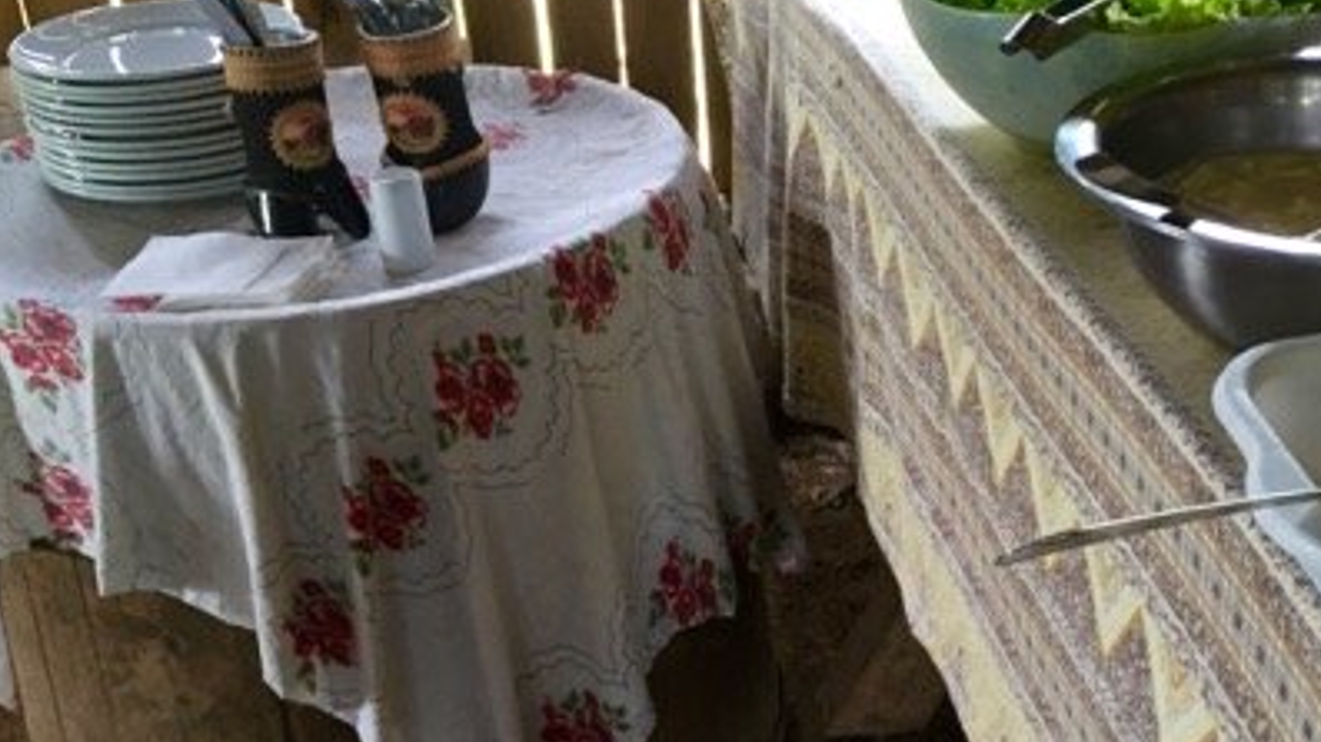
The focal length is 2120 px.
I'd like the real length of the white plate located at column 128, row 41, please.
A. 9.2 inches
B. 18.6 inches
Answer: A
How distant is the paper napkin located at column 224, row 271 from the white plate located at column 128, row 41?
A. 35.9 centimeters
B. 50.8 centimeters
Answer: A
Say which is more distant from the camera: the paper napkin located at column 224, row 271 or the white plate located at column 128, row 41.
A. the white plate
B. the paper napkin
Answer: A
